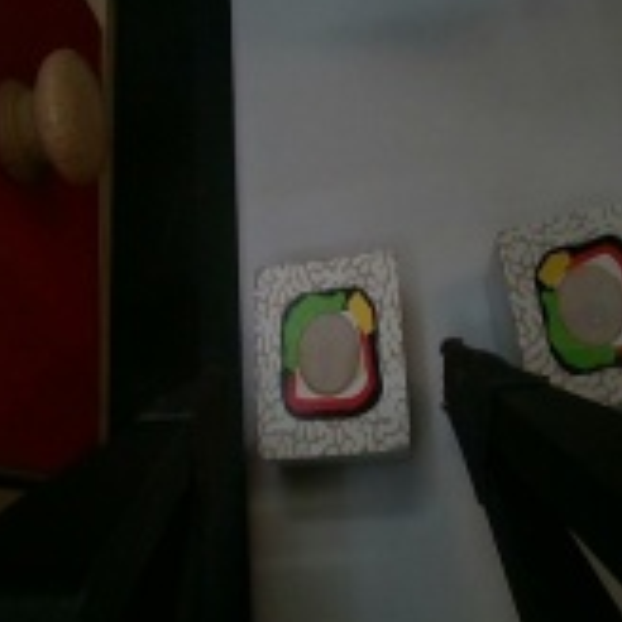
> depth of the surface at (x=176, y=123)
It's about 0.189 m away.
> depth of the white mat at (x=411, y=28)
It's about 0.187 m away.
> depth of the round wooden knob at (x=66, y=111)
It's about 0.125 m away.
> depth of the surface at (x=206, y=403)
It's about 0.130 m away.
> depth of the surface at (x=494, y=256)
It's about 0.150 m away.
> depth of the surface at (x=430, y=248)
It's about 0.171 m away.
